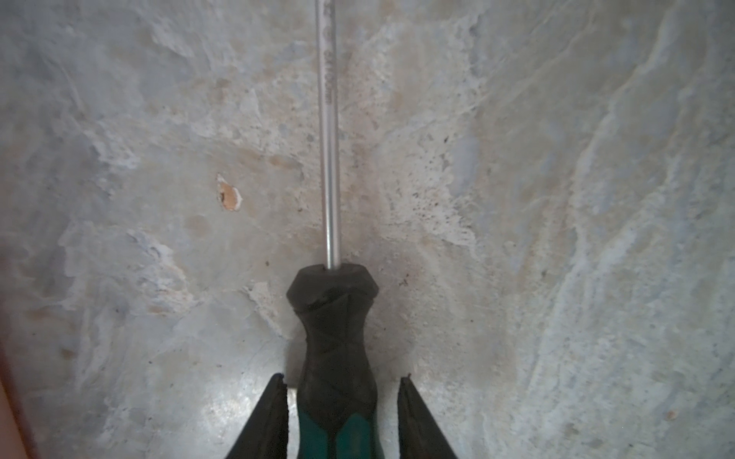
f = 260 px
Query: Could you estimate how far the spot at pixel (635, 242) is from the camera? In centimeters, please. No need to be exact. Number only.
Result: 10
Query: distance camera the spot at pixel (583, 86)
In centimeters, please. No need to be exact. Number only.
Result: 9
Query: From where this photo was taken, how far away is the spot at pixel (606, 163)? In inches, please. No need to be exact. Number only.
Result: 4
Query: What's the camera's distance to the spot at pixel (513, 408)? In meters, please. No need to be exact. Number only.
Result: 0.11
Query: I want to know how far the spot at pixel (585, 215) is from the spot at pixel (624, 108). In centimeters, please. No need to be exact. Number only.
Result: 4
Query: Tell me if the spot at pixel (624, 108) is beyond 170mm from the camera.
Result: nope
